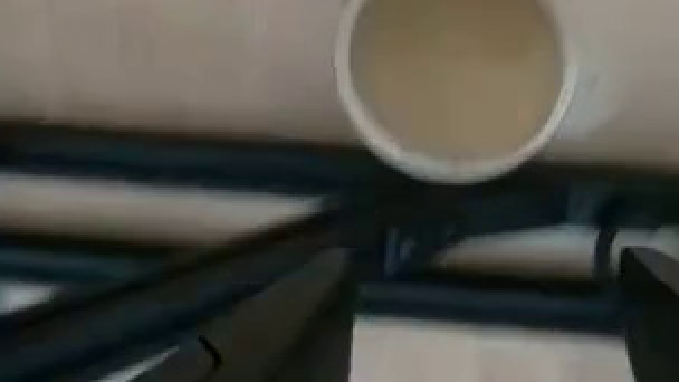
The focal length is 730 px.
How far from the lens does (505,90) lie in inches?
6.67

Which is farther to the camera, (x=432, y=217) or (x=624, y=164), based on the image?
(x=624, y=164)

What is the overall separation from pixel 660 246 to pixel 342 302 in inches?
9.17

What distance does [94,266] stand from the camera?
0.33 m

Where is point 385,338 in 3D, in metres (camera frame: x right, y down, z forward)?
(0.022, 0.068, 0.341)

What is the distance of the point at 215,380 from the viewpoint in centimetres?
6.7

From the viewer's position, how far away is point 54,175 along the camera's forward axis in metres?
0.32

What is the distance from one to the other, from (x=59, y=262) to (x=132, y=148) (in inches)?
2.63

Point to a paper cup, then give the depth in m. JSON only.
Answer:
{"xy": [454, 63], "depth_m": 0.169}

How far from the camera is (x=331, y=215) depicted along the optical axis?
246mm

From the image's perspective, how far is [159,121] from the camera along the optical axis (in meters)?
0.32

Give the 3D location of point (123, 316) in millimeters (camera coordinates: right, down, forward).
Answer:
(-58, 34, 206)

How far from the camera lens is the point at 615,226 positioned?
0.905 feet

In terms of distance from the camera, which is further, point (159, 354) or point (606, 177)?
point (606, 177)

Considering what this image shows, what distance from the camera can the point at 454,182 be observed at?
0.887ft

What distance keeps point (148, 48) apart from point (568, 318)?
0.21 m

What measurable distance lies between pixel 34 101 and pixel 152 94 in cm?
5.4
